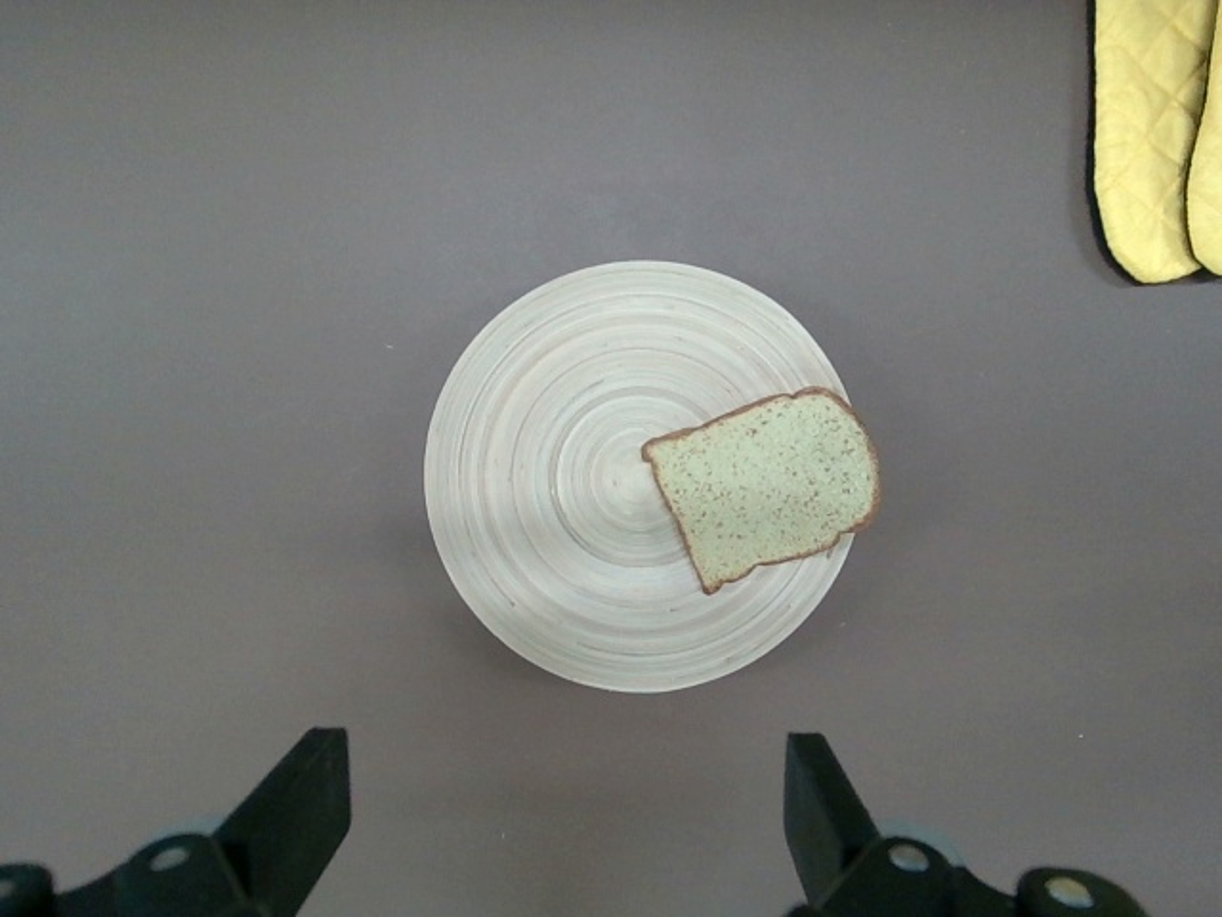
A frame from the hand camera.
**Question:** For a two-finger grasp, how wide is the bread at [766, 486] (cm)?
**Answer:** 14.0 cm wide.

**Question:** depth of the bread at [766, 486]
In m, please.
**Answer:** 0.499 m, roughly.

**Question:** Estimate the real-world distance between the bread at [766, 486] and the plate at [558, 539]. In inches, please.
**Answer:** About 6.0 in.

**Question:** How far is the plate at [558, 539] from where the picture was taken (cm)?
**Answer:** 53.8 cm from the camera.

